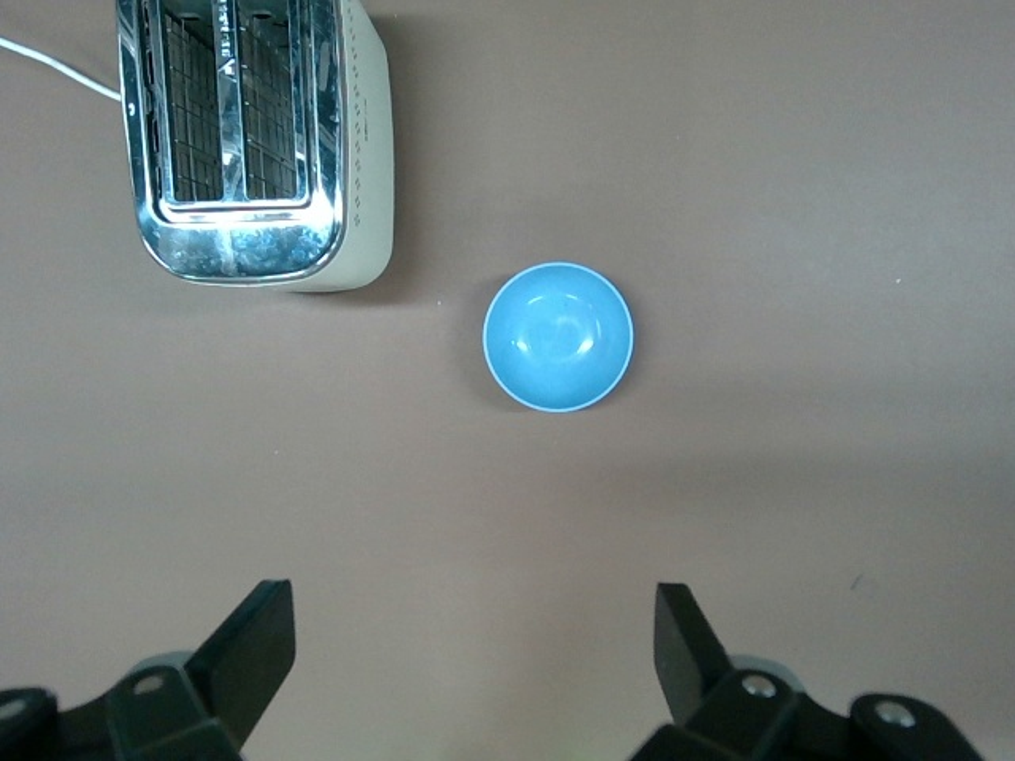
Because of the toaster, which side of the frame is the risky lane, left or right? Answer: left
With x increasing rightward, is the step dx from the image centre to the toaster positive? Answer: no
